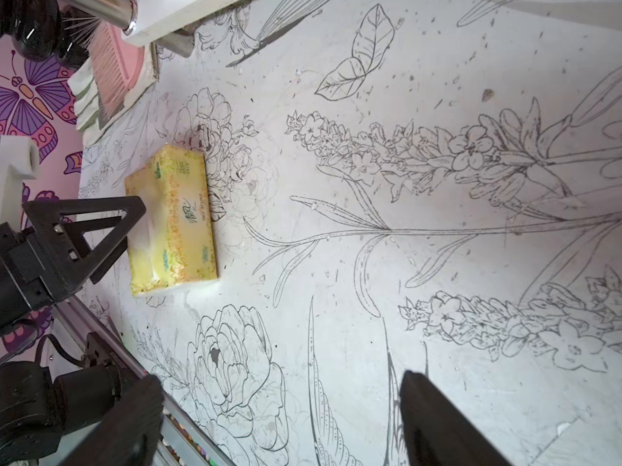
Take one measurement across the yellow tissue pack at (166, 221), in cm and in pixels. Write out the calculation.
Real size ≈ 11.8 cm
Edge pixels: (159, 150), (174, 285)
Size in pixels = √((174 - 159)² + (285 - 150)²) = 136 px
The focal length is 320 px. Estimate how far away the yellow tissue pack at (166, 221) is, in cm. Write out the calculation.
Distance from the camera = focal length · real size / size in pixels = 320 · 11.8 / 136 = 27.8 cm
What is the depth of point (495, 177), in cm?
16.4
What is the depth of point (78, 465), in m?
0.063
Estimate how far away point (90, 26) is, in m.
0.492
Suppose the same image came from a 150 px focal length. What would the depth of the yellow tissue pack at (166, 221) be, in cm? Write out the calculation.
Distance from the camera = focal length · real size / size in pixels = 150 · 11.8 / 136 = 13.0 cm
